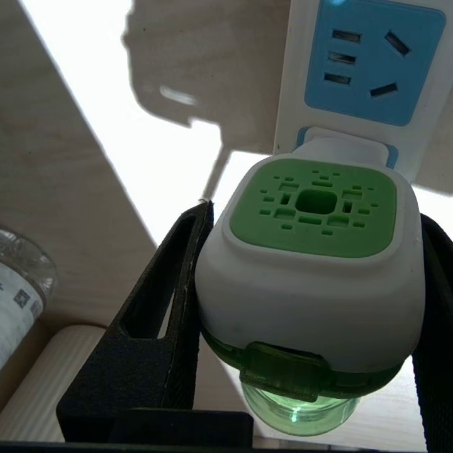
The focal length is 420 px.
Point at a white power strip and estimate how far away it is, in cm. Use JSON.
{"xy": [406, 139], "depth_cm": 12.3}
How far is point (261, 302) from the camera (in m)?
0.077
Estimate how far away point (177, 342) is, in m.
0.075
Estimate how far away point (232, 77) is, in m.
0.161
